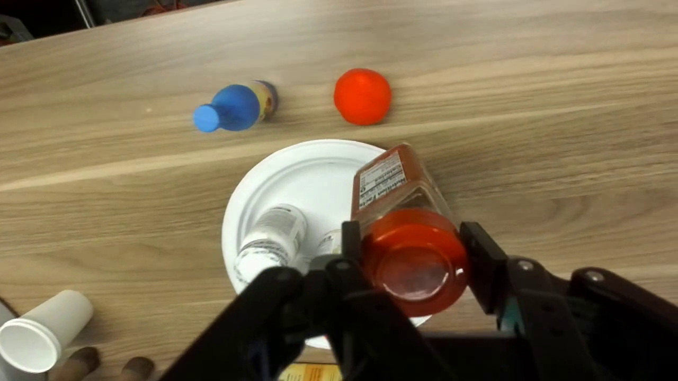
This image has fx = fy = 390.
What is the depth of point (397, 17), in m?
0.306
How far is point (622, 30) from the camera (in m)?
0.292
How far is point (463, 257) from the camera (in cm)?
15.1
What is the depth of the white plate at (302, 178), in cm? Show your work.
Real span ≈ 9.3 cm
Opposite edges: (255, 165), (323, 234)
Span in the image = √((323 - 255)² + (234 - 165)²) = 97 px
Distance = focal length · real span / span in the image = 390 · 9.3 / 97 = 37.4 cm
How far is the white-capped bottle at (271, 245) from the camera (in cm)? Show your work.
Real span ≈ 4.2 cm
Opposite edges: (248, 232), (294, 258)
Span in the image = √((294 - 248)² + (258 - 232)²) = 53 px
Distance = focal length · real span / span in the image = 390 · 4.2 / 53 = 30.9 cm
